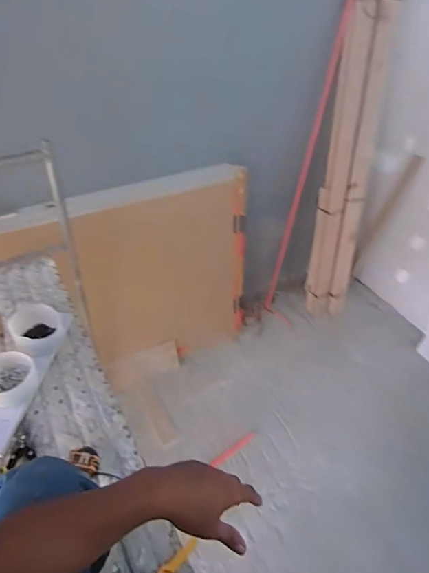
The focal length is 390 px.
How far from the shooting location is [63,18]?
2032 millimetres

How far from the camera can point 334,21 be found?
2.15m

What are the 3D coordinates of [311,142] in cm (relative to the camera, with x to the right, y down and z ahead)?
(61.1, -91.5, 253.2)

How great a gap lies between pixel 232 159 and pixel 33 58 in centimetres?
140.0

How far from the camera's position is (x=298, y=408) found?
242.0 cm

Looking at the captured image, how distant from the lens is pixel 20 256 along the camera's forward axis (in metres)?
1.56

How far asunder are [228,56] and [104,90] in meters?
0.80

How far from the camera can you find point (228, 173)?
2.38m

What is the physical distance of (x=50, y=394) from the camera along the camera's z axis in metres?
1.13

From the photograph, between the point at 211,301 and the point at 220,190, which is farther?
the point at 211,301

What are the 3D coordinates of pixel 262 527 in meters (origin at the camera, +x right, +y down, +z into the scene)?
(0.244, 1.236, 2.065)

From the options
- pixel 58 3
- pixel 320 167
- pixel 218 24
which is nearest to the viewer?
pixel 58 3

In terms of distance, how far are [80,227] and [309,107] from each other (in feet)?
5.22

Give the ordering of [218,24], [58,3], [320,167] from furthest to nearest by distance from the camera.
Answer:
[320,167]
[218,24]
[58,3]

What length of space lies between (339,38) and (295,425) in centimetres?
219.2

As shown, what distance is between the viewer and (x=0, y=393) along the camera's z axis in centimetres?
106.2

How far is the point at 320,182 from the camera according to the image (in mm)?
2631

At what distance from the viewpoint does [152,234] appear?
255.0 cm

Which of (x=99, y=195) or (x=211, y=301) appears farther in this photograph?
(x=211, y=301)

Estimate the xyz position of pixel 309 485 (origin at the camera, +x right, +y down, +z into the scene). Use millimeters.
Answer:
(502, 1063, 2161)

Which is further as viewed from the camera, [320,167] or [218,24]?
[320,167]

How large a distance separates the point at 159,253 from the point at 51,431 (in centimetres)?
167.1

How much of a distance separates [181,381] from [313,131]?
181.4 centimetres
